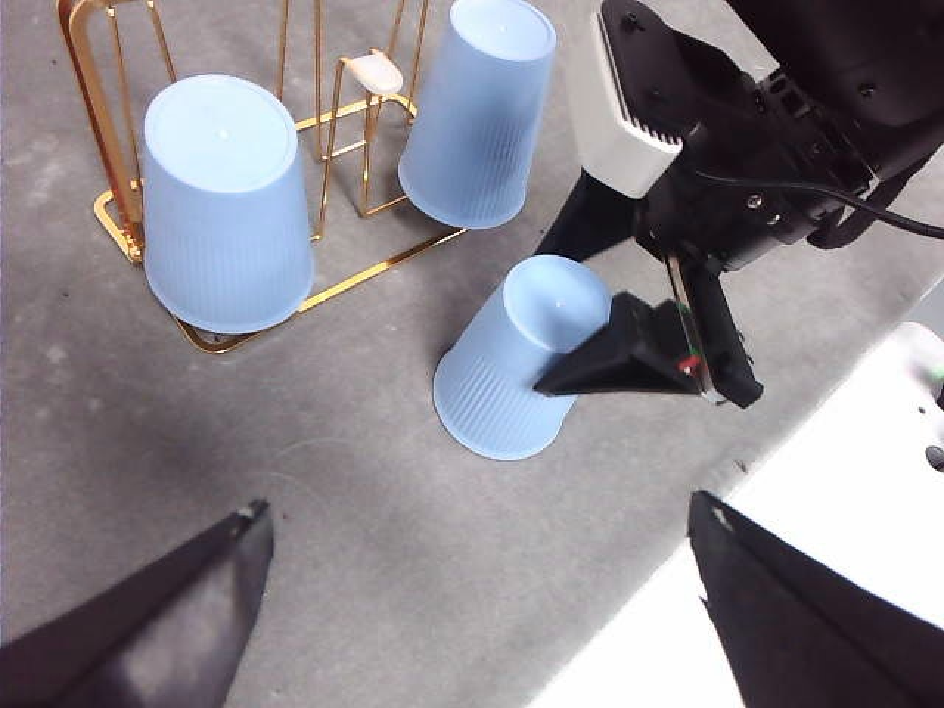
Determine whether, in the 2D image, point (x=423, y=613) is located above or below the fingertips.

below

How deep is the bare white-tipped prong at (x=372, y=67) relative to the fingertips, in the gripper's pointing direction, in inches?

9

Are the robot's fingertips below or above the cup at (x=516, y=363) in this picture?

below

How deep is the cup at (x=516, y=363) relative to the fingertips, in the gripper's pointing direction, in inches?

7

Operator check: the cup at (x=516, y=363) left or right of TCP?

right

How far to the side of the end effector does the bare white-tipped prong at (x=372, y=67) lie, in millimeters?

52 left

